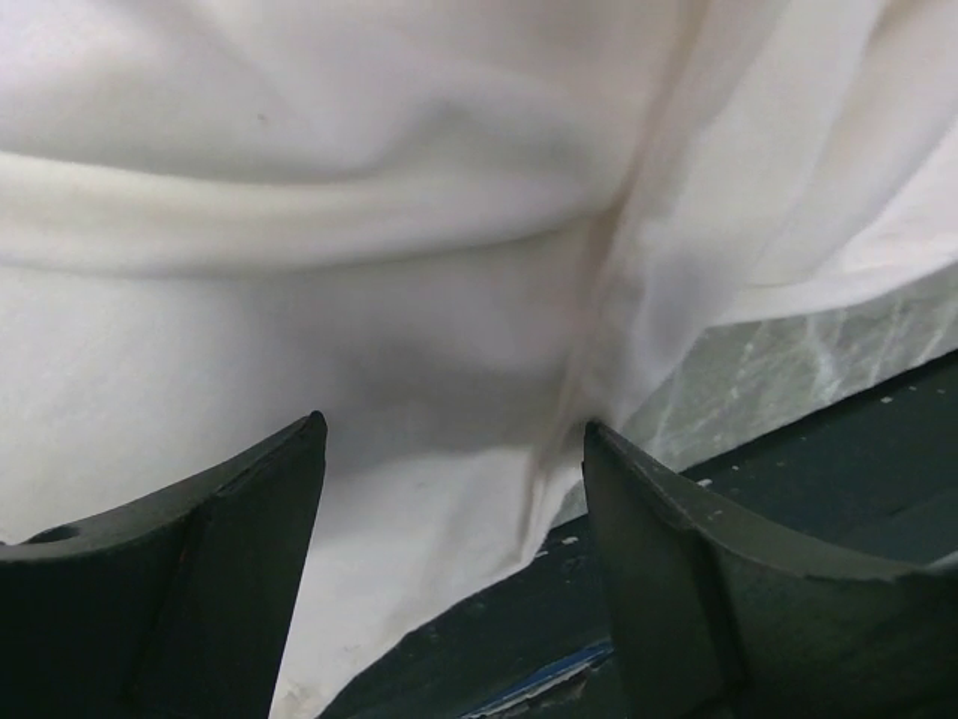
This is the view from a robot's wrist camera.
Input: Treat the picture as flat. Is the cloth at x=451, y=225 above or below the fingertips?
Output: above
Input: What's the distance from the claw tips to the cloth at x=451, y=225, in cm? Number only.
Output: 5.1
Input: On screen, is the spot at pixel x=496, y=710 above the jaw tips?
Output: no
